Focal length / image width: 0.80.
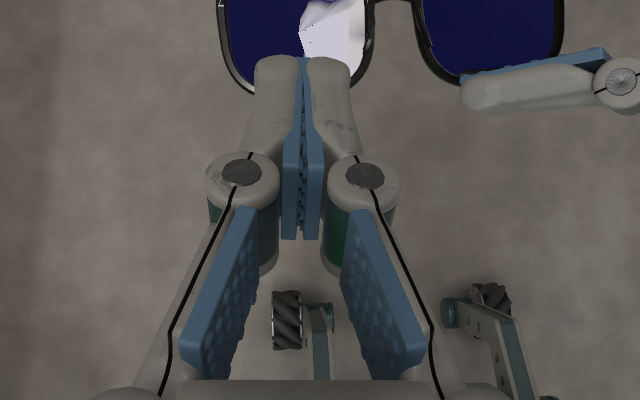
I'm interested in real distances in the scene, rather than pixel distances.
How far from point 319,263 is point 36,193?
1.868ft

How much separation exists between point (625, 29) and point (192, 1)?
0.915 meters

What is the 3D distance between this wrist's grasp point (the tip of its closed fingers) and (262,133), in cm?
2.5

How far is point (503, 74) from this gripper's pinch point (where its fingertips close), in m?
0.074

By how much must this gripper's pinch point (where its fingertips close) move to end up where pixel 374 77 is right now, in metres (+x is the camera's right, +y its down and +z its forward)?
(0.117, -0.232, 0.922)

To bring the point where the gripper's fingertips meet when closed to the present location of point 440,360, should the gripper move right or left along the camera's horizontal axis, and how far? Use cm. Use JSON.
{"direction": "right", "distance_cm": 2.4}

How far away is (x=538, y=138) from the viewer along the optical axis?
1075 mm

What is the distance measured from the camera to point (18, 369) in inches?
38.67

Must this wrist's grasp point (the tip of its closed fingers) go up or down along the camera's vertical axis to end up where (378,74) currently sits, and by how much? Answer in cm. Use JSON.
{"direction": "up", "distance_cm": 23.9}

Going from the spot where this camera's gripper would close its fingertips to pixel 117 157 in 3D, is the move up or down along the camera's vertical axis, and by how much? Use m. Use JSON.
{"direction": "up", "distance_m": 0.064}

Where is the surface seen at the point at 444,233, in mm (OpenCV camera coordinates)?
(255, 69, 1051)

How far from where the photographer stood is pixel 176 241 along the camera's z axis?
3.327ft

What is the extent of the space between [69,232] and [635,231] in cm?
115.3

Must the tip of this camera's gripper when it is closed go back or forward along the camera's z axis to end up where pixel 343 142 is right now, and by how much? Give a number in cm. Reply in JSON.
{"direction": "back", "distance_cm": 2.4}

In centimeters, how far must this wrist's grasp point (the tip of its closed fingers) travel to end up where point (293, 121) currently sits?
2.0

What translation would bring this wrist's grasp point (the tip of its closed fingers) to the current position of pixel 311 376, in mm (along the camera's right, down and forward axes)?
(-7, 273, 603)

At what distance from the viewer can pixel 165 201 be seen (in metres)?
1.016

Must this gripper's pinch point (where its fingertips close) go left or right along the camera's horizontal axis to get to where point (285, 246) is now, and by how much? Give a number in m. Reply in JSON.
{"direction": "left", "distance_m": 0.064}

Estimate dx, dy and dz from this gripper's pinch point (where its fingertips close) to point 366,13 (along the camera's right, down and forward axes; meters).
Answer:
(0.022, -0.048, 0.053)

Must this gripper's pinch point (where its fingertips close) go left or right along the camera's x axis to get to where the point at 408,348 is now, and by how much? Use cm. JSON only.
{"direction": "right", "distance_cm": 1.8}
